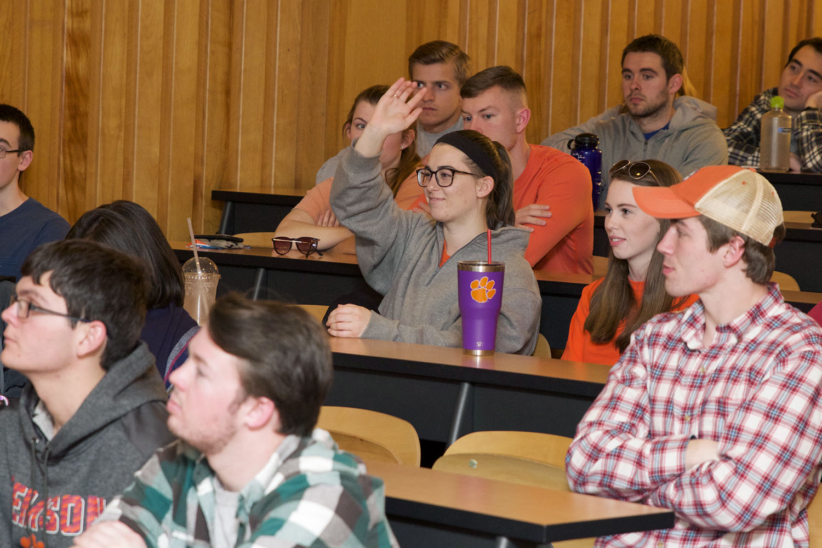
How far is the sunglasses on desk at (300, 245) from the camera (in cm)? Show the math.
Endpoints: (272, 246), (317, 246)
True size ≈ 16.4 cm
Size in pixels = 317 - 272 = 45 px
Focal length ≈ 1910 px
Distance from the camera = focal length · true size / size in pixels = 1910 · 16.4 / 45 = 696.1 cm
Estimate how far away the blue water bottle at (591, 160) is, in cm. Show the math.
Endpoints: (569, 139), (598, 208)
True size ≈ 32.8 cm
Size in pixels = √((598 - 569)² + (208 - 139)²) = 75 px
Distance from the camera = focal length · true size / size in pixels = 1910 · 32.8 / 75 = 835.3 cm
